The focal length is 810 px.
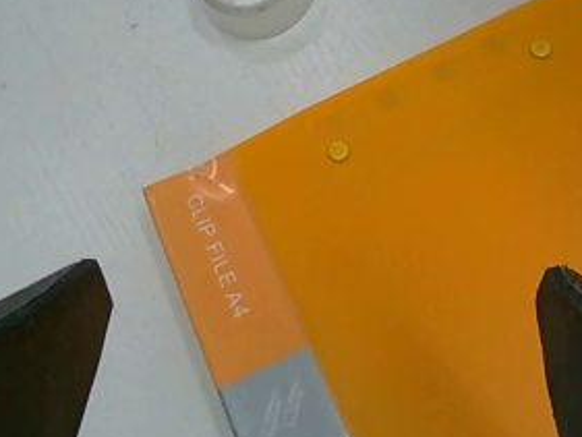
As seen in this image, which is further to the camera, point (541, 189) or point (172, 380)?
point (172, 380)

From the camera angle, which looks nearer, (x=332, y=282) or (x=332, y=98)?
(x=332, y=282)

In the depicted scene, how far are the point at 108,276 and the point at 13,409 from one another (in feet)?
0.709

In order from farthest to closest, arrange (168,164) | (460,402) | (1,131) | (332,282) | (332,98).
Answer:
(1,131), (168,164), (332,98), (332,282), (460,402)

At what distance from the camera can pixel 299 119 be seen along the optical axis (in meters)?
0.316

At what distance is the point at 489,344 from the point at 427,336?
0.069ft

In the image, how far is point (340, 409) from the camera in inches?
10.75

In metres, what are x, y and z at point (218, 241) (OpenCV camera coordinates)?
(-0.026, 0.008, 0.305)

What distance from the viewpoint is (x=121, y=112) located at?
354 millimetres

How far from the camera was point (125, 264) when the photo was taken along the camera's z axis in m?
0.328

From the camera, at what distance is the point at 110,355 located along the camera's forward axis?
0.317 metres

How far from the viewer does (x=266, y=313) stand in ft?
0.955

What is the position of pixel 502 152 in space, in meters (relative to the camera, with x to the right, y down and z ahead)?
(0.078, -0.024, 0.293)

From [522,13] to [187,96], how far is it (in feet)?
0.469

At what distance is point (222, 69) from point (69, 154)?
0.075 meters

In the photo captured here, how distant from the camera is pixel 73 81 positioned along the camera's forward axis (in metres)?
0.367

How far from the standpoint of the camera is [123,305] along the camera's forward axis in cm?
32.2

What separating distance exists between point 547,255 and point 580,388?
0.527 feet

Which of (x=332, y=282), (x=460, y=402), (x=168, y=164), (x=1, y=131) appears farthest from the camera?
(x=1, y=131)

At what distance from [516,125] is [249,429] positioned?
145 millimetres

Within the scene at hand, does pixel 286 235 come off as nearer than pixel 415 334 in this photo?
No

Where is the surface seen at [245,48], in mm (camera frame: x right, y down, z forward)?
(-19, -73, 350)

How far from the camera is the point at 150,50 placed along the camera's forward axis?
36.2 centimetres
